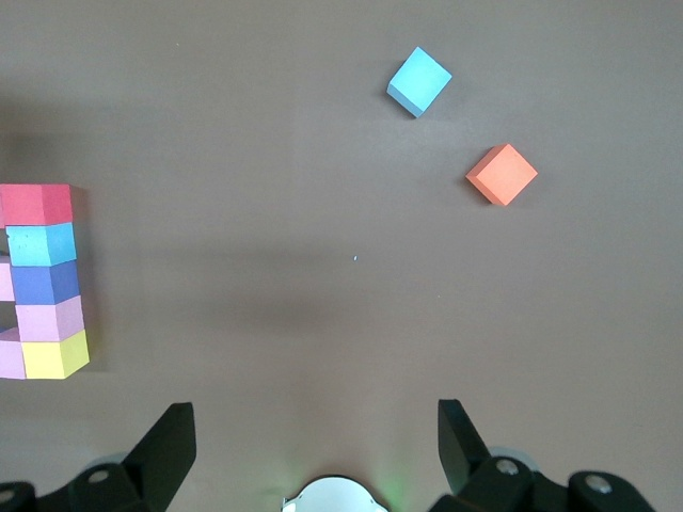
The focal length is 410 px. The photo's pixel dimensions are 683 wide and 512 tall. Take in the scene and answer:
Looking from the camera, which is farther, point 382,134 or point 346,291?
point 346,291

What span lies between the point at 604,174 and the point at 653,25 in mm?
209

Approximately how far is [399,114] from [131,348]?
1.897 feet

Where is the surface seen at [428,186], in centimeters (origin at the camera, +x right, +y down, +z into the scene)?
(12.8, -10.9, 62.8)

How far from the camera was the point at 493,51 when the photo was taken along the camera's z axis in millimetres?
589

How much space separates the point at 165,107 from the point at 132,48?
94mm

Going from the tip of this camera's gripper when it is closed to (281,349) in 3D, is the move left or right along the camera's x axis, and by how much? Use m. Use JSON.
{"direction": "left", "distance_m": 0.093}

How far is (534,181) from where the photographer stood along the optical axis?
621 mm

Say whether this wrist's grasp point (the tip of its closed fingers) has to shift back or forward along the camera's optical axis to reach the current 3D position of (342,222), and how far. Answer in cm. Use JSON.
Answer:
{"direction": "forward", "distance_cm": 47.9}

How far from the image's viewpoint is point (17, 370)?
63.6cm

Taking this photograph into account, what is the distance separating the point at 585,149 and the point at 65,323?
0.84m

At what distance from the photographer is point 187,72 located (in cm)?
60.8

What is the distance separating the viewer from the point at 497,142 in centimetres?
61.2

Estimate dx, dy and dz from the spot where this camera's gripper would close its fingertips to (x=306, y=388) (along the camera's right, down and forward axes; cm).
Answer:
(-5.2, 16.1, 53.1)

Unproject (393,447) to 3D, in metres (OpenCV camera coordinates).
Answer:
(0.085, 0.328, 0.710)

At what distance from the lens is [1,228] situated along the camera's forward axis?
0.66 metres

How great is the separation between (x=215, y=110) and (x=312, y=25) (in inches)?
7.42

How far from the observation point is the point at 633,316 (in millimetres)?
652

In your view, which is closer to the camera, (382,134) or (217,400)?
(382,134)

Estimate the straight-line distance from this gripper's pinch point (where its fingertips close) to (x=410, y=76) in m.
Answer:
0.49

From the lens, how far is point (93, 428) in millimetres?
725

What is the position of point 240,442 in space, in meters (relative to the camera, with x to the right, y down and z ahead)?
(-0.181, 0.323, 0.718)

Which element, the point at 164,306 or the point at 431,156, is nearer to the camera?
the point at 431,156

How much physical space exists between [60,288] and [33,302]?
0.04 metres

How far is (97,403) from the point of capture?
715mm
